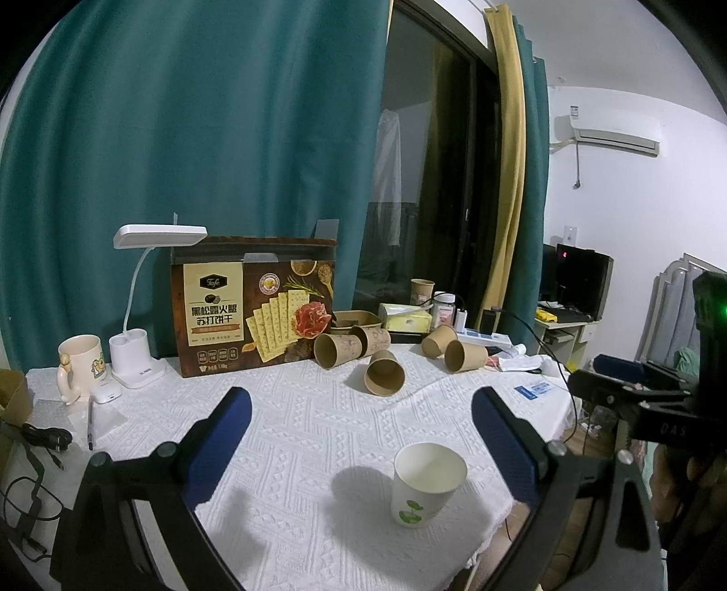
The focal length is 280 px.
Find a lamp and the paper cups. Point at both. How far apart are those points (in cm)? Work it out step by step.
Lamp: pixel (131, 352), depth ≈ 38.9 cm
Paper cups: pixel (384, 373), depth ≈ 52.2 cm
Difference in the image plane ≈ 47.5 cm
Depth difference = 52.2 − 38.9 = 13.3 cm
Total distance = √(difference in the image plane² + depth difference²) = √(47.5² + 13.3²) = 49.3 cm
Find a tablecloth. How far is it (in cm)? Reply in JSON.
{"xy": [318, 409], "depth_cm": 44.0}
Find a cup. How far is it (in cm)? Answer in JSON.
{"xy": [427, 484], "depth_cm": 21.8}
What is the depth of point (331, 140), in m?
0.573
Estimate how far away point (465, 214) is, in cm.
123.9
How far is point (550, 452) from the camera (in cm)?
6.2
